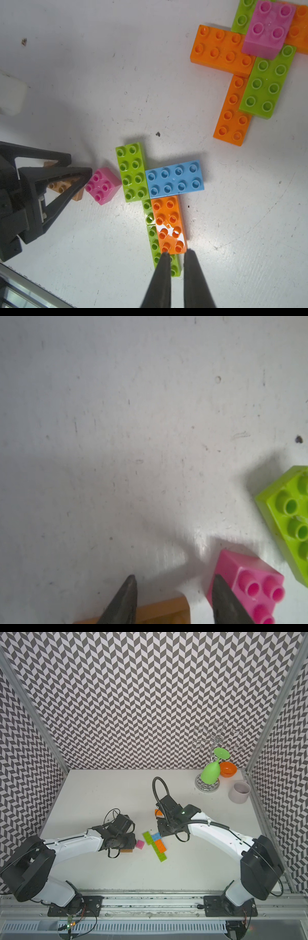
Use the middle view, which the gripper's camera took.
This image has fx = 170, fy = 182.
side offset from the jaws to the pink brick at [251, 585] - right: 4.7 cm
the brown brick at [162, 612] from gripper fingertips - 1.7 cm
